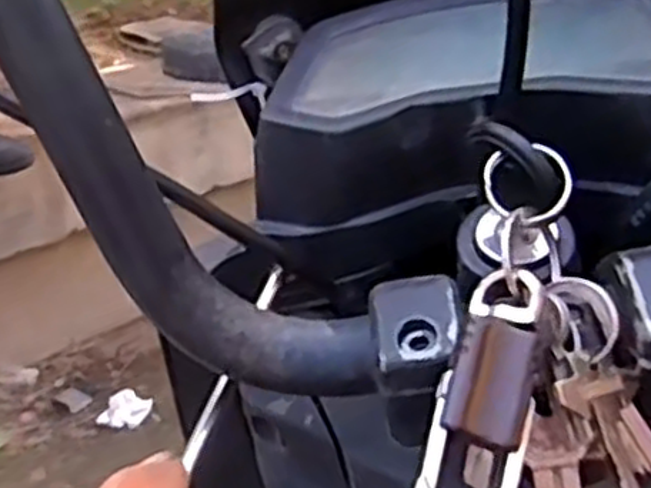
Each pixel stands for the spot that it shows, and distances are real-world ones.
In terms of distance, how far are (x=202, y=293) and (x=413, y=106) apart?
0.298 ft

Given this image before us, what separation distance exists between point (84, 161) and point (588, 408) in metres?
0.14

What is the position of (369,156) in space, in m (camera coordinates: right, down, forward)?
(0.014, -0.029, 0.298)

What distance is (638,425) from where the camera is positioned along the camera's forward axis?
9.93 inches

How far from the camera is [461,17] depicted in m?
0.32

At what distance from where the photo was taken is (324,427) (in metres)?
0.29

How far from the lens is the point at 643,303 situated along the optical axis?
9.46 inches

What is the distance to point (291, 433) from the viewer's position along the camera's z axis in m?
0.30

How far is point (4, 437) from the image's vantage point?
5.334 feet

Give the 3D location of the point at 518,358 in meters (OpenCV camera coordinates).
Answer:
(0.047, 0.027, 0.230)

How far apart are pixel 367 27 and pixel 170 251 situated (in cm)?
12.3

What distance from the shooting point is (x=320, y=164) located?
299 mm

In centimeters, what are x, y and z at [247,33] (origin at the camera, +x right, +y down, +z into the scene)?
(-2.9, -8.0, 33.8)

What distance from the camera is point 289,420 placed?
301 mm

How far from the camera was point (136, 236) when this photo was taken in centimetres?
25.2
